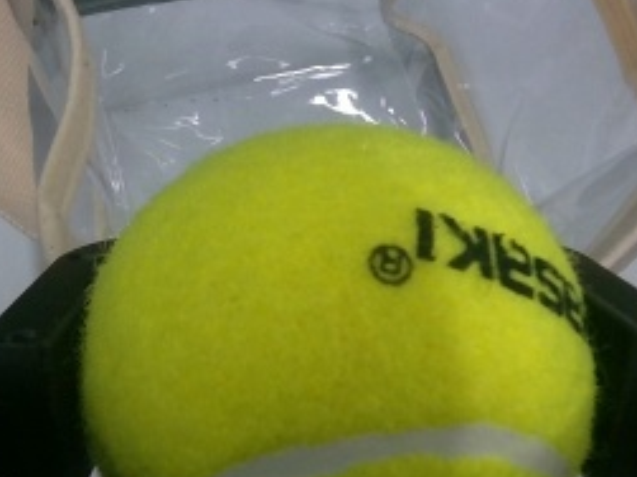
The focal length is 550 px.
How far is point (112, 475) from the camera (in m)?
0.07
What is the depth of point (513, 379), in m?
0.06
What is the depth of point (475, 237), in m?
0.07
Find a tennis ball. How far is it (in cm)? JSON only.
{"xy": [338, 364], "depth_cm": 5.7}
